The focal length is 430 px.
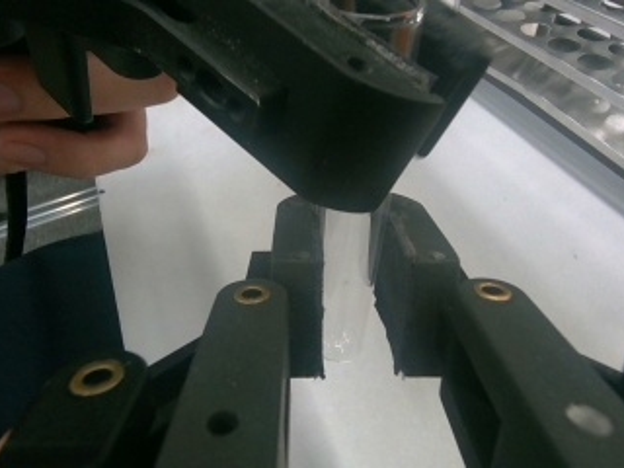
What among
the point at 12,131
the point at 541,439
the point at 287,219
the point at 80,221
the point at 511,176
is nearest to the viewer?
the point at 541,439

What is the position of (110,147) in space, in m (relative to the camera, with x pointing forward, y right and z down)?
(0.141, -0.067, -0.029)

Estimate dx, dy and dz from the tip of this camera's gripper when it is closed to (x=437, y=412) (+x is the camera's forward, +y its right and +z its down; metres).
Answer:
(0.050, 0.039, 0.062)

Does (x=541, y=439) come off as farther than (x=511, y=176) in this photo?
No

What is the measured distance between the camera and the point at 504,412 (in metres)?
0.054

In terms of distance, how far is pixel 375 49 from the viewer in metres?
0.065

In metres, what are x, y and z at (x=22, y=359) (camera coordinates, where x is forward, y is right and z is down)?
(0.233, -0.159, 0.069)

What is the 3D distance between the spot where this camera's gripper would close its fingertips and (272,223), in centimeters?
12.4

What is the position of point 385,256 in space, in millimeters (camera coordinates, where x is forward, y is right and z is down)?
(91, 16, 5)

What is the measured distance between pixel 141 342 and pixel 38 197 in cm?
119.6

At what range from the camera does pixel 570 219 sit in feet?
0.718

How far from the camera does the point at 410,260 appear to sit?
77 millimetres

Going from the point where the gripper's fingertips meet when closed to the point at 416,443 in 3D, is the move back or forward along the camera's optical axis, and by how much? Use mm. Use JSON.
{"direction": "forward", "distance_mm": 44}

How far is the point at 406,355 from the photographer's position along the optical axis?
0.081m

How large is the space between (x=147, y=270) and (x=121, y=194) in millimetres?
64

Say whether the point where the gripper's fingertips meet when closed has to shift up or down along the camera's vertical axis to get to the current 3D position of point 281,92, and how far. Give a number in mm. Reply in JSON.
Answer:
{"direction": "up", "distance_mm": 27}

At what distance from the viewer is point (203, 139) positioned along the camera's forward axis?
0.283 meters

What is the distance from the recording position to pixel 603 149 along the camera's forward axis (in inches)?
9.26

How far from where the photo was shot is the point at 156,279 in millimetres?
213

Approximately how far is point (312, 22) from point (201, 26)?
0.017 m

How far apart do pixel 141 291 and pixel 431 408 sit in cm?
14.3

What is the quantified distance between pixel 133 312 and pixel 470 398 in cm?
17.4

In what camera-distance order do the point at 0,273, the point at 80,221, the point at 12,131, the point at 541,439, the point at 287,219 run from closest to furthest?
the point at 541,439
the point at 287,219
the point at 12,131
the point at 0,273
the point at 80,221

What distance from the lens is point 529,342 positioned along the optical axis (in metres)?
0.061

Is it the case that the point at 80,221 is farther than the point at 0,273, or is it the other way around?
the point at 80,221
